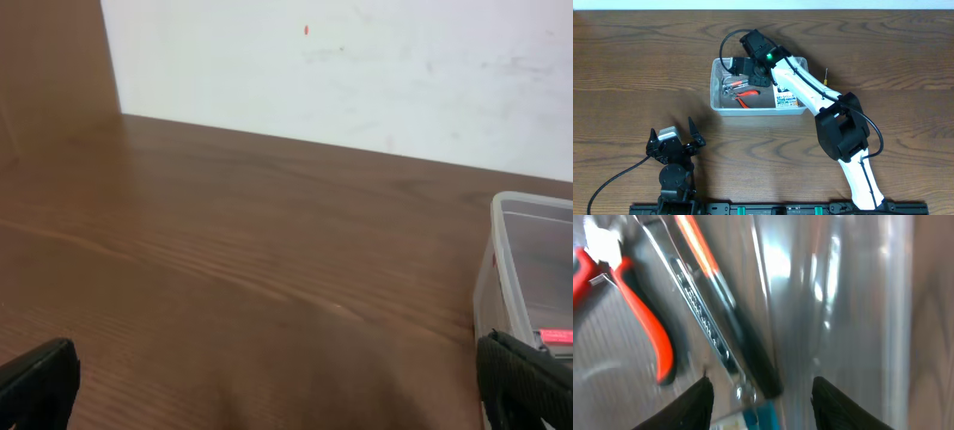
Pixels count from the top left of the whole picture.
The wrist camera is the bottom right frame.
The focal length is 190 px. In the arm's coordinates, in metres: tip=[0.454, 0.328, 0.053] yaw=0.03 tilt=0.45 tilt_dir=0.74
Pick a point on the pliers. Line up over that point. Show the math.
Pliers: pixel (644, 317)
Spot straight below the gripper: (736, 358)
Error right in the image ≈ -0.058 m
Error up in the image ≈ 0.034 m
Image right, in the arm's axes = (cos(yaw), sin(yaw)) = (cos(0.03), sin(0.03)) = (1.000, 0.030)
Image up, in the arm's axes = (-sin(yaw), cos(yaw)) = (-0.030, 1.000)
Move = error right × image right + error up × image up = -0.058 × (1.000, 0.030) + 0.034 × (-0.030, 1.000) = (-0.059, 0.032) m
Target = tip + move = (0.454, 0.328) + (-0.059, 0.032) = (0.395, 0.360) m
Distance to move = √((-0.059)² + 0.032²) = 0.067 m
Lined up before moving (within 0.02 m)? 0.067 ≥ 0.02, so no
